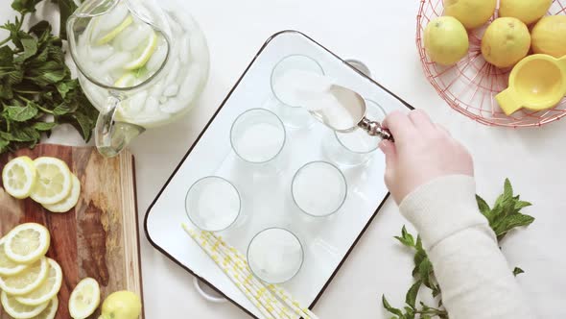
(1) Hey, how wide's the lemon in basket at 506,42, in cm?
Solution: 6.5 cm
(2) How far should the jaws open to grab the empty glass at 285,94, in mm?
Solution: 78 mm
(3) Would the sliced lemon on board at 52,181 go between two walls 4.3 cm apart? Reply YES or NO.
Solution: NO
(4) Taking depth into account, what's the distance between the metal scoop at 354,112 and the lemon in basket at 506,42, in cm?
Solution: 25.2 cm
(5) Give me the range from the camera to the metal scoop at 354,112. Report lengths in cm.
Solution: 107.3 cm
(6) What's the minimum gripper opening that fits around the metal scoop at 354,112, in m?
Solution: 0.052 m
